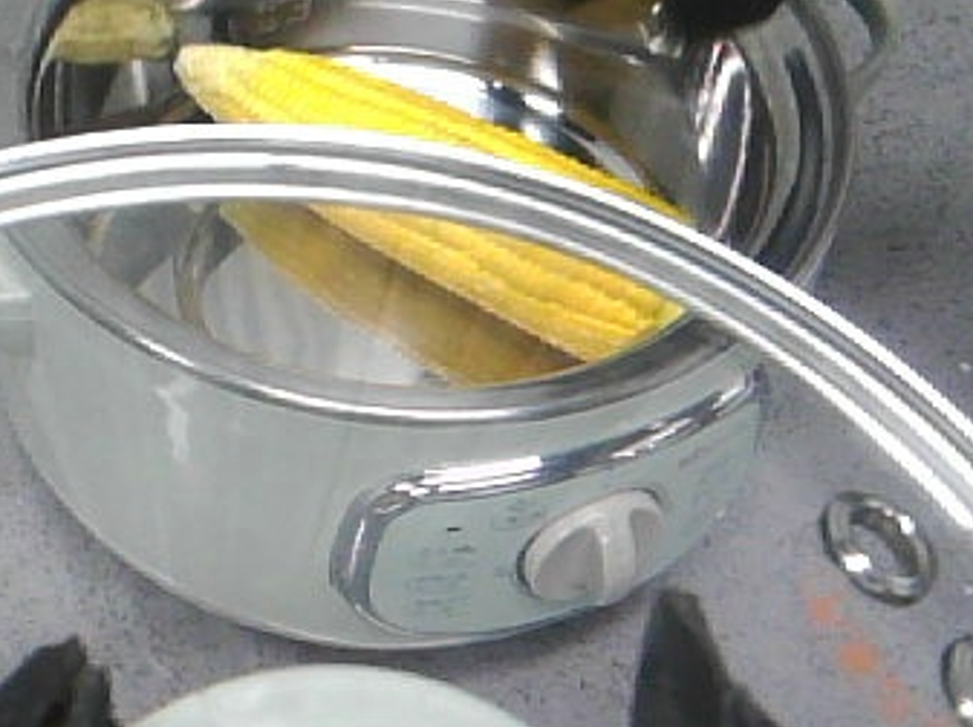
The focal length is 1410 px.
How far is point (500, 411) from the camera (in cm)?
31.9
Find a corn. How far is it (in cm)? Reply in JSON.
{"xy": [564, 301], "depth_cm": 37.5}
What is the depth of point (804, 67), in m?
0.39
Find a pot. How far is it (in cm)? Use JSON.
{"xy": [180, 388], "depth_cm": 32.5}
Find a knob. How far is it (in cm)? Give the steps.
Pixel: (590, 555)
Endpoints: (530, 587), (662, 521)
Span in pixels = sqrt((662 - 530)^2 + (587 - 521)^2) = 148 px
Physical span: about 3.7 cm
Depth = focal length * physical span / span in pixels = 1410 * 3.7 / 148 = 35.2 cm
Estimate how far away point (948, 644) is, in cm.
44.8
